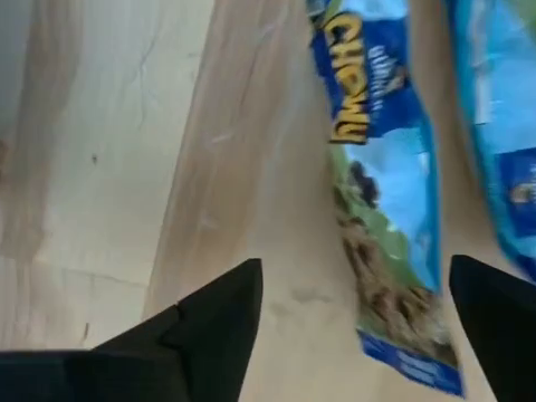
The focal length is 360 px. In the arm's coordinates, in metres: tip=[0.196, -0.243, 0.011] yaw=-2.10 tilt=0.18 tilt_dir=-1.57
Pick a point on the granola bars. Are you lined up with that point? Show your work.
Granola bars: pixel (391, 212)
Where the gripper would land: (354, 267)
Gap right in the picture ≈ 0.009 m
Gap up in the picture ≈ 0.019 m
Picture right, in the arm's axes = (cos(yaw), sin(yaw)) = (cos(-2.10), sin(-2.10)) = (-0.505, -0.863)
Picture up, in the arm's axes = (-sin(yaw), cos(yaw)) = (0.863, -0.505)
Move = gap right × picture right + gap up × picture up = 0.009 × (-0.505, -0.863) + 0.019 × (0.863, -0.505) = (0.012, -0.017) m
Goal = tip + move = (0.196, -0.243) + (0.012, -0.017) = (0.208, -0.260) m
Length of the move = √(0.012² + (-0.017)²) = 0.021 m
Lined up (within 0.02 m)? 0.021 ≥ 0.02, so no
